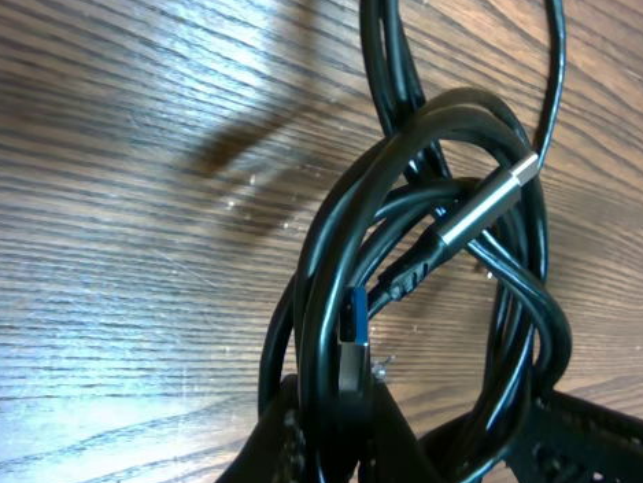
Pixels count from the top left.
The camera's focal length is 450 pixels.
Distance from the surface at (x=192, y=258) to the surface at (x=218, y=312)?
Close to 0.8 inches.
Give the depth of the surface at (x=540, y=83) relative to the camera.
Roughly 7.0 inches from the viewpoint.
The surface at (x=549, y=85) is how far from the surface at (x=165, y=78)?
That's roughly 5.9 inches.
what depth is the surface at (x=218, y=312) at
Close to 6.0 inches.
Say the depth of the surface at (x=549, y=85).
Maybe 7.1 inches.
